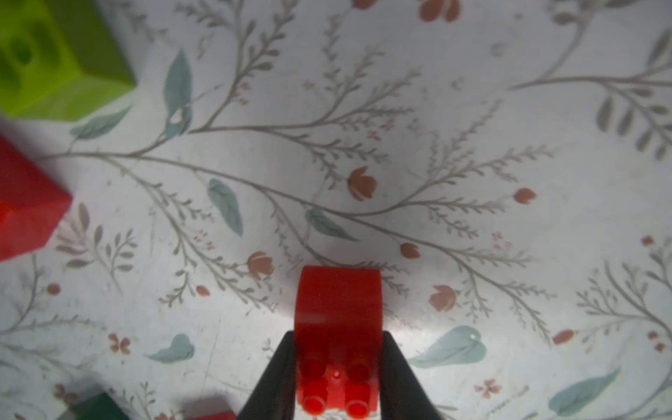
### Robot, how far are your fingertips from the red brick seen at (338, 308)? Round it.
2 cm

